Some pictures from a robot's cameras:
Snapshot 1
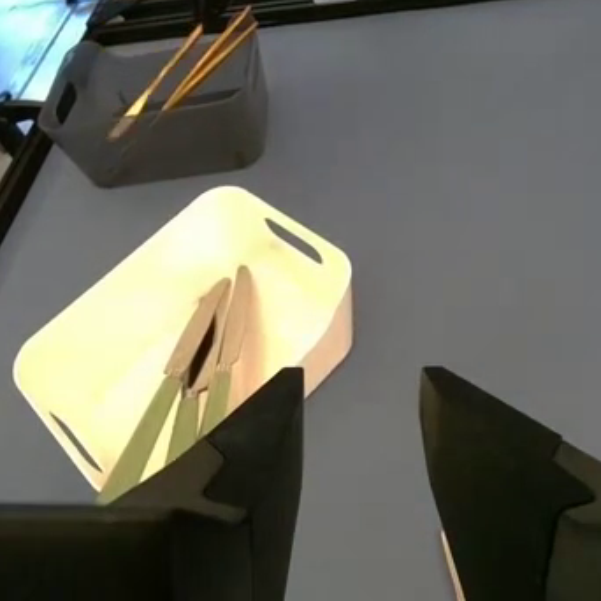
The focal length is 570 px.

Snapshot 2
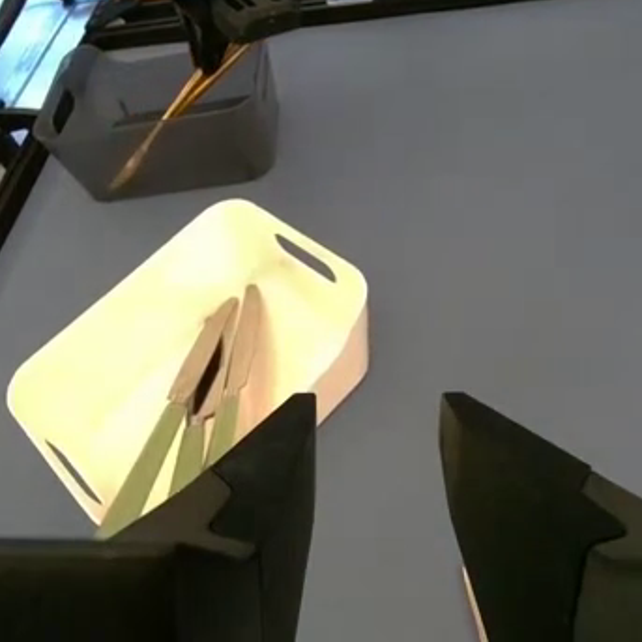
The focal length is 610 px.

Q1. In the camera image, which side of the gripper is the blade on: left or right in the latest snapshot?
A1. Left.

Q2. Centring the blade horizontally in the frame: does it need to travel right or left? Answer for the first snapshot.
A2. Right.

